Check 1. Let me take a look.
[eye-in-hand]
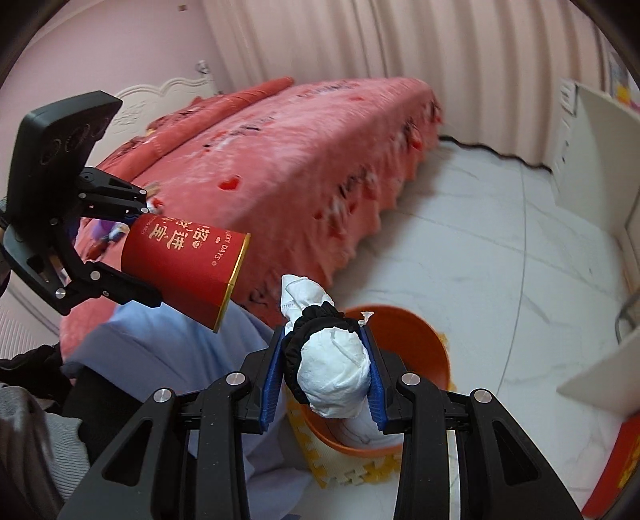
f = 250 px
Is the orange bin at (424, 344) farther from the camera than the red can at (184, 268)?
Yes

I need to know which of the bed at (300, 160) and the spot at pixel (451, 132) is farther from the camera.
The spot at pixel (451, 132), I'd say.

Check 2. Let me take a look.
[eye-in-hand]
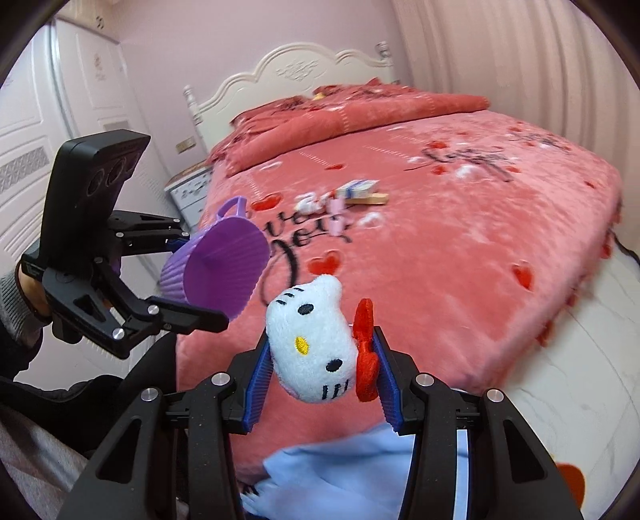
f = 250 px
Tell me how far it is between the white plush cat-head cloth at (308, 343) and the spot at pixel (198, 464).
Straight line: 2.6 in.

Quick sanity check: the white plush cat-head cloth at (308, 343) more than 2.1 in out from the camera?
Yes

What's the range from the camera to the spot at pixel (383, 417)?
It's about 8.7 in away.

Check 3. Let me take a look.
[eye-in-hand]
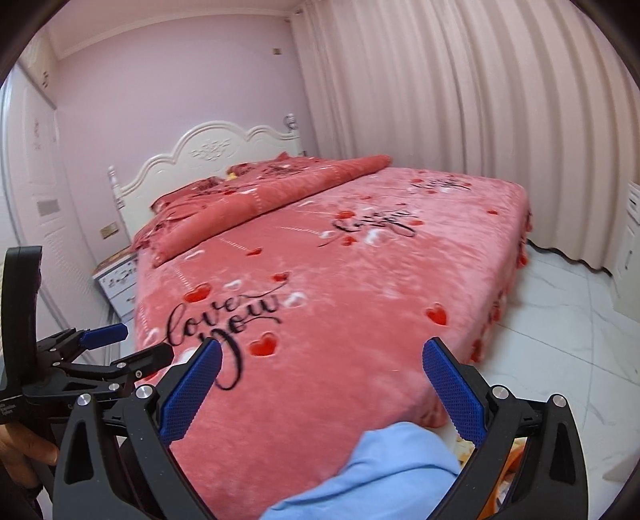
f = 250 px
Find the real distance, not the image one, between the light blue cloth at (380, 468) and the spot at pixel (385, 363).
That's roughly 6.3 in.

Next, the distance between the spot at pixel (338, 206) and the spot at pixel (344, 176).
18.9 in

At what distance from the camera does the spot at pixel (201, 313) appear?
That's 19.9 in.

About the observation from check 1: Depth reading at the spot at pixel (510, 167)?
The spot at pixel (510, 167) sits about 44.2 in away.

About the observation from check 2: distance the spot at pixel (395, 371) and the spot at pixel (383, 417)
roughly 7.3 in

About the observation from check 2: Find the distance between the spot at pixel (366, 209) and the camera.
Roughly 17.7 in.

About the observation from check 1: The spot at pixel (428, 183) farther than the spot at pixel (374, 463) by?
It's 28.3 in deeper.

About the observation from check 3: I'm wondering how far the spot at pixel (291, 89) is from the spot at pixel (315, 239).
About 91.8 in apart.

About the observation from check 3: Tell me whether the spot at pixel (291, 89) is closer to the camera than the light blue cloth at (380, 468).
No

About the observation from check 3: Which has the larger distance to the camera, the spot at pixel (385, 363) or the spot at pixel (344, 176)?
The spot at pixel (344, 176) is further away.

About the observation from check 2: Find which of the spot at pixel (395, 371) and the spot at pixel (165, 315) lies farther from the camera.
That would be the spot at pixel (165, 315).

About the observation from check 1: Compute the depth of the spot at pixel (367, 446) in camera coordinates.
It's roughly 16.9 in from the lens.

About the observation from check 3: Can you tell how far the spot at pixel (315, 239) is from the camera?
Close to 29.4 in.

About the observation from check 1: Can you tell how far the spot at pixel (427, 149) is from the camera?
42.9 in.

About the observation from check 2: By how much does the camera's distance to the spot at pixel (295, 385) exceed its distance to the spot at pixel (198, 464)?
About 2.1 in further away.

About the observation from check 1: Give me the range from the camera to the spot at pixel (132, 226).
About 5.3 in from the camera.

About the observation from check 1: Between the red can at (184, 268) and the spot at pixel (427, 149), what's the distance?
I'd say 51.9 in.

